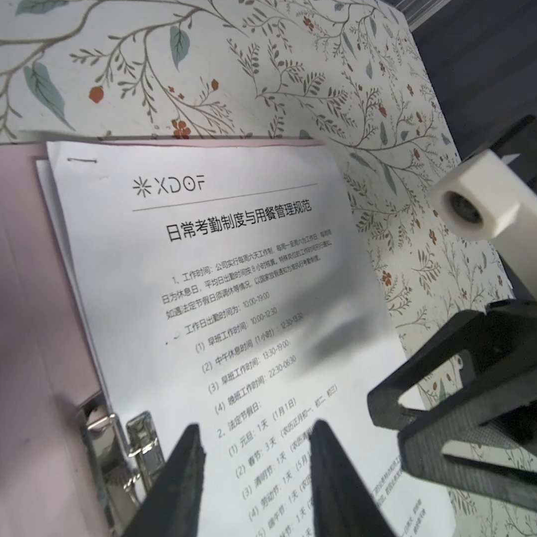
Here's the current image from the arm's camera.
Prompt: Sorting the image centre and the metal clip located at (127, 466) by x descending, which comes first, the centre or the object?
Response: the centre

Prompt: For the longest reach from an image edge to the metal clip, should the arm enter from the right or left edge?
Response: right

